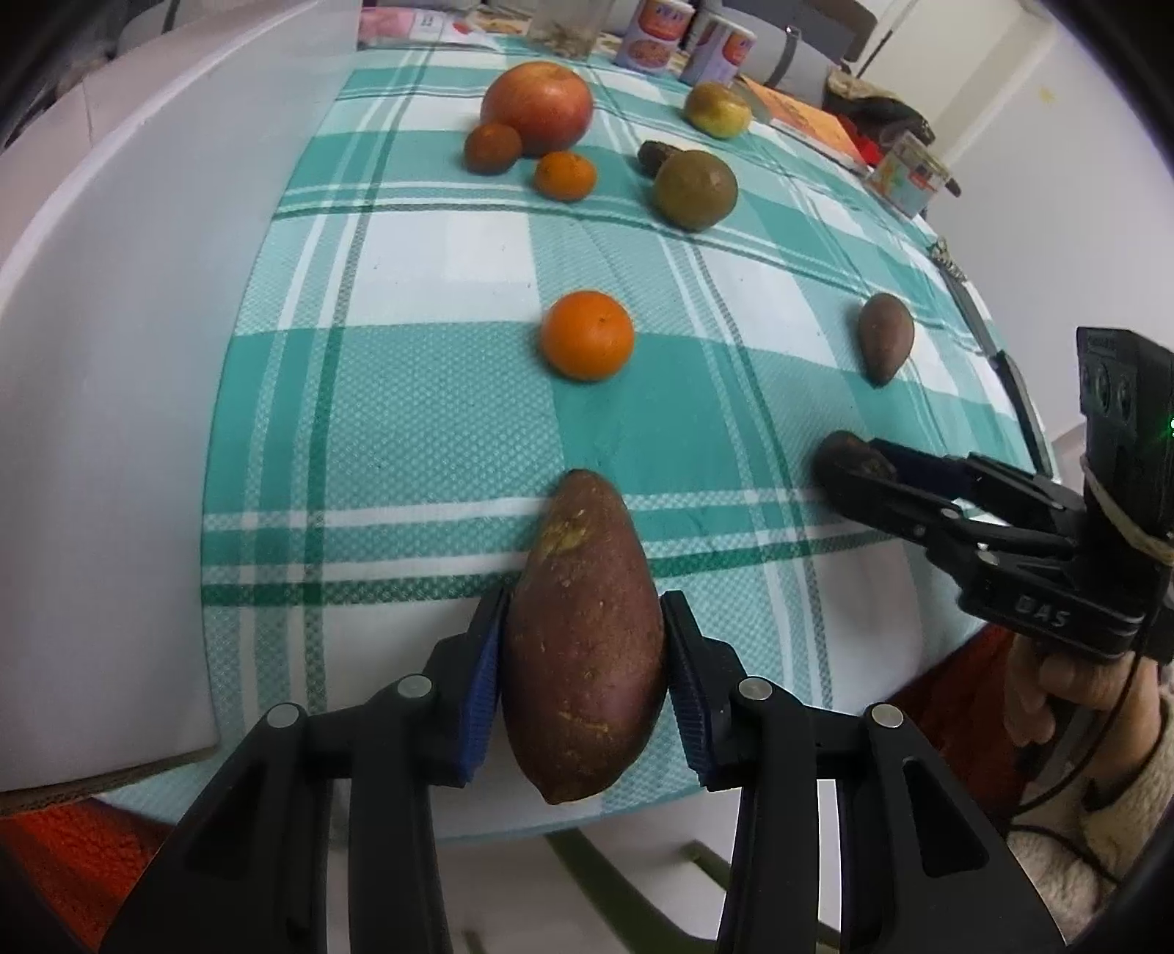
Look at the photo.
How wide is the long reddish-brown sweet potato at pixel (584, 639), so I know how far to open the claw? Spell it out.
Thirty-eight millimetres.
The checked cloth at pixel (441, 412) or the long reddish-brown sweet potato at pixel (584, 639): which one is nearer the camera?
The long reddish-brown sweet potato.
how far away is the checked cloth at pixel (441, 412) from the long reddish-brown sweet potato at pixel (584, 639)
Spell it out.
Eighty-eight millimetres.
